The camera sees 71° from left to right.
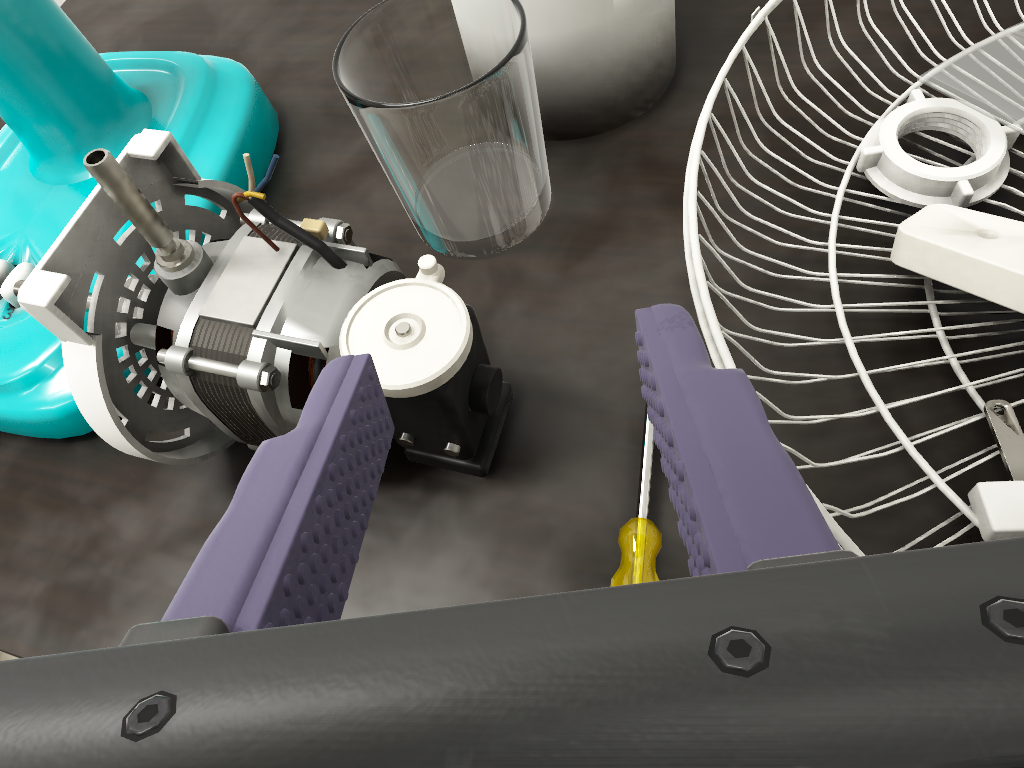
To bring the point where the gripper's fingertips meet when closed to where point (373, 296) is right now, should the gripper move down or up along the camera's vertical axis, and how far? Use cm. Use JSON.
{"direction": "up", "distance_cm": 2.6}

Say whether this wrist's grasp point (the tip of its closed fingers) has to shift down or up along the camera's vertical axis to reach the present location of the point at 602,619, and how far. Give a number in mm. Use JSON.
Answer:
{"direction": "down", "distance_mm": 23}

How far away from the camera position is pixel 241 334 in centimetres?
22.9

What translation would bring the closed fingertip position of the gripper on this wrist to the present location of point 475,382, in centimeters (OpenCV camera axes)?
(-1.2, 0.2, 9.8)

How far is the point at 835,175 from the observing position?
1.063 feet

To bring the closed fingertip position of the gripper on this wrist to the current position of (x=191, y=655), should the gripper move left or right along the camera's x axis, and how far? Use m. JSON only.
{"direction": "left", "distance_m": 0.029}

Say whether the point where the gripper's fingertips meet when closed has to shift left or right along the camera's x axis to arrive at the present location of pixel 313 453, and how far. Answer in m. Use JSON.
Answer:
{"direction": "left", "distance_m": 0.032}

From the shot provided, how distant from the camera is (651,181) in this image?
34.5 cm

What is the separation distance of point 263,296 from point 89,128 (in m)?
0.215

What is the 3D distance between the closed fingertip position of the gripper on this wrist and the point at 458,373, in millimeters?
86

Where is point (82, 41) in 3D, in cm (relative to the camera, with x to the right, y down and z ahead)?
(-21.3, -17.0, 35.7)

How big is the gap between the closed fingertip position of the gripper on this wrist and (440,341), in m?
0.073

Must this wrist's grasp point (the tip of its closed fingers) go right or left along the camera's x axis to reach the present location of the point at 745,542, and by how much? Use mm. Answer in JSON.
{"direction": "right", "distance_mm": 28}

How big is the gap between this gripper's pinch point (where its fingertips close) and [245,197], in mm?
122

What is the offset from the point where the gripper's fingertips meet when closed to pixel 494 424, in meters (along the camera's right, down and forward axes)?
(-0.006, 0.019, 0.130)

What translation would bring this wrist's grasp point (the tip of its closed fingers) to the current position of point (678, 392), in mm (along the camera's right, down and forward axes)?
(27, 4, -38)

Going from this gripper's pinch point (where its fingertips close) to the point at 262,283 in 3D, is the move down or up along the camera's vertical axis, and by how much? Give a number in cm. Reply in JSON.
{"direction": "up", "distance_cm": 3.0}

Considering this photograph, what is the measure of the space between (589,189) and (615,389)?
11.5 cm

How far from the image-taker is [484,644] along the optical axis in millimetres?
62
